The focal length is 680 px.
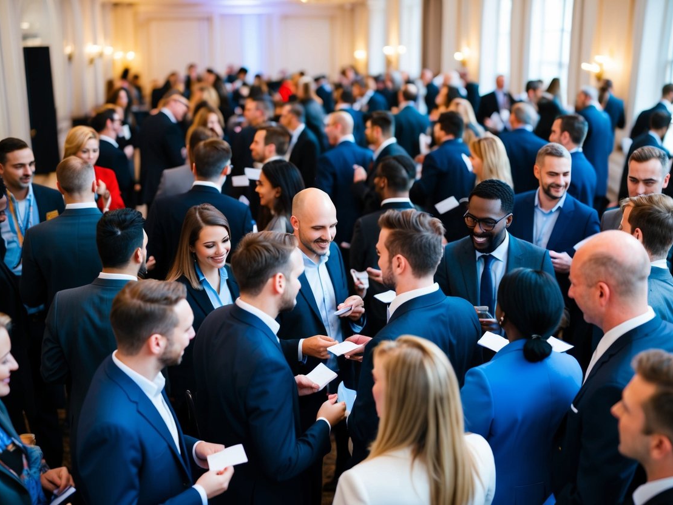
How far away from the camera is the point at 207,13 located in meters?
24.3

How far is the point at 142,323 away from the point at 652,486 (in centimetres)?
149

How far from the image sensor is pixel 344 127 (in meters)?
6.30

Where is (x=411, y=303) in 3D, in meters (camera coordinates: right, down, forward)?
(0.28, 0.19, 2.55)

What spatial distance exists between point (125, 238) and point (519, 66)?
37.6ft

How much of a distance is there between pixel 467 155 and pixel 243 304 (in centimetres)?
382

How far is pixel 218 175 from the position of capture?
172 inches

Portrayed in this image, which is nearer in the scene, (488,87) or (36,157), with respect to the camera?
(36,157)

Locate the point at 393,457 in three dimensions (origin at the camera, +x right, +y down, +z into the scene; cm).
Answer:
(15, 53, 175)

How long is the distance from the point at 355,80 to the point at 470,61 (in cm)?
271

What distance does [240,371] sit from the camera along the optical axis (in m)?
2.28

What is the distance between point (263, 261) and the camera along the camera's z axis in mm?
2426

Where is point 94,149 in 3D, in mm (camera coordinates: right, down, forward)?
(-1812, -774, 5095)

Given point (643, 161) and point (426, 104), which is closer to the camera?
point (643, 161)

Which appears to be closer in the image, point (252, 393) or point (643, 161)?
point (252, 393)

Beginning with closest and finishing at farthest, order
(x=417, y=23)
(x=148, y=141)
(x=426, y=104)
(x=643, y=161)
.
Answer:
(x=643, y=161) → (x=148, y=141) → (x=426, y=104) → (x=417, y=23)

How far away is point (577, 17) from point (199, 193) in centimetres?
806

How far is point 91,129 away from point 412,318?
368 centimetres

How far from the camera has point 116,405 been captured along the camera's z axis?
2018mm

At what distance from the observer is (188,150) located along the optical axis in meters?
5.91

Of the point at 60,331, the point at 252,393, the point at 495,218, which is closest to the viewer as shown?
the point at 252,393

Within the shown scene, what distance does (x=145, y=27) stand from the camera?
952 inches

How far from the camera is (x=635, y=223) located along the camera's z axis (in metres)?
3.05
